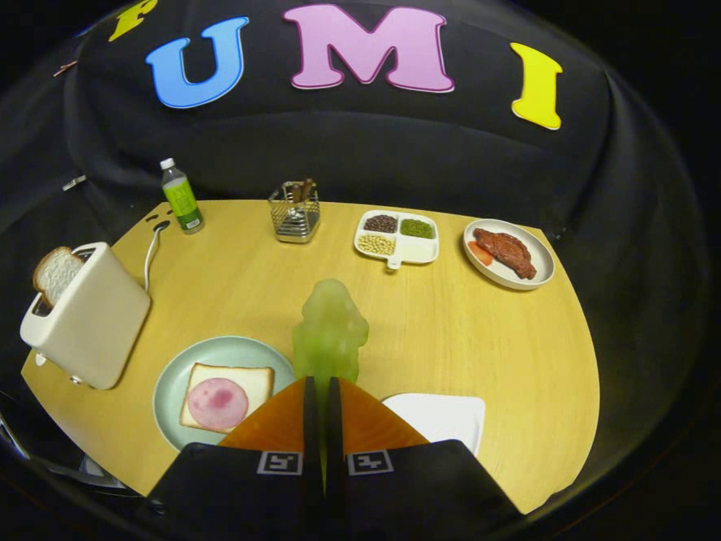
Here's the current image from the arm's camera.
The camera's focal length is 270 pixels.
| which nearer the spot at pixel (x=258, y=260) vs the spot at pixel (x=433, y=306) | the spot at pixel (x=433, y=306) |
| depth to the spot at pixel (x=180, y=420) | 0.212 m |
| further back: the spot at pixel (x=308, y=150) or the spot at pixel (x=386, y=238) | the spot at pixel (x=308, y=150) |
| the spot at pixel (x=547, y=305) distance from lens | 0.400 m |
| the spot at pixel (x=508, y=334) distance from viewpoint | 0.357 m |
